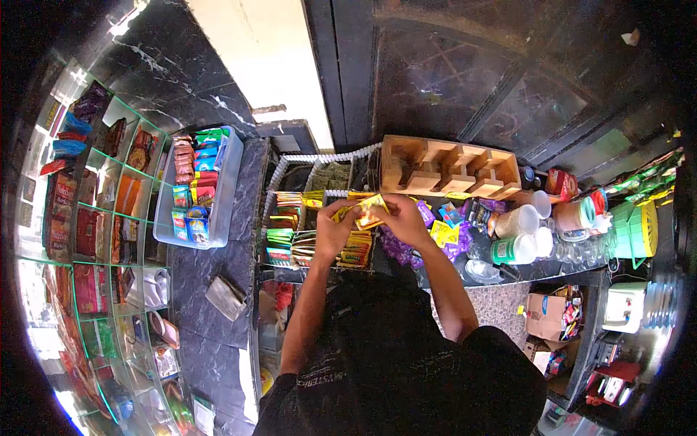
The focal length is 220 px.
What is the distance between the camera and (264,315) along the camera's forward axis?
1086 millimetres

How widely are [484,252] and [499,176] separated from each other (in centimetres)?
27.4

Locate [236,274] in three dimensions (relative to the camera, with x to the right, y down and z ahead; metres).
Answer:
(-0.292, 0.148, 0.506)

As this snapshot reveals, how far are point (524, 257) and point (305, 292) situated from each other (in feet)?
2.072

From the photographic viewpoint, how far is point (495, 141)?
0.600m

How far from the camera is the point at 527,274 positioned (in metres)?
0.656

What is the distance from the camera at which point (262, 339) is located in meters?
1.052

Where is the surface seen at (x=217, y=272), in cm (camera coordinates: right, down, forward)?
(-35.6, 15.0, 50.8)

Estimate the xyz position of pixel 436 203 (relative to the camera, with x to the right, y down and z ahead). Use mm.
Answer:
(285, -44, 702)

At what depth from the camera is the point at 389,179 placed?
671 mm

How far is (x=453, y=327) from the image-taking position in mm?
389

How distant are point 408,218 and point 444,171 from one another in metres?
0.384

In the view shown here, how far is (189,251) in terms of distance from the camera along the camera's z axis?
52.3cm

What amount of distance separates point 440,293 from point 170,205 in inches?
30.04

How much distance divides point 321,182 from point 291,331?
1.476ft

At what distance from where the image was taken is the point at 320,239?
1.395 ft

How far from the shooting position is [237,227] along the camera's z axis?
529mm
